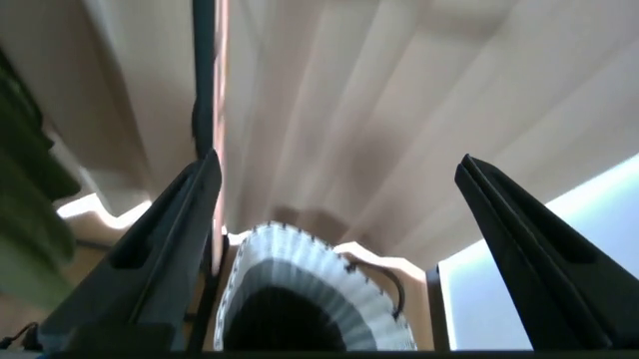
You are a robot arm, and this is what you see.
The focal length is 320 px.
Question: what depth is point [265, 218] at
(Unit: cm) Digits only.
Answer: 101.9

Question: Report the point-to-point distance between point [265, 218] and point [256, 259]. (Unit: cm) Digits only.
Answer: 23.0

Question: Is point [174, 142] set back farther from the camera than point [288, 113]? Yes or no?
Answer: yes

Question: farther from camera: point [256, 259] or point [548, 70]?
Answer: point [256, 259]

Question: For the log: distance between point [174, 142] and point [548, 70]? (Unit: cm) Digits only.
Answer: 73.6

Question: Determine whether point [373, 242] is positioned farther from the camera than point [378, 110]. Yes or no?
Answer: yes

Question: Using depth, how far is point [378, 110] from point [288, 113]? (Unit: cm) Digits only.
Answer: 17.3

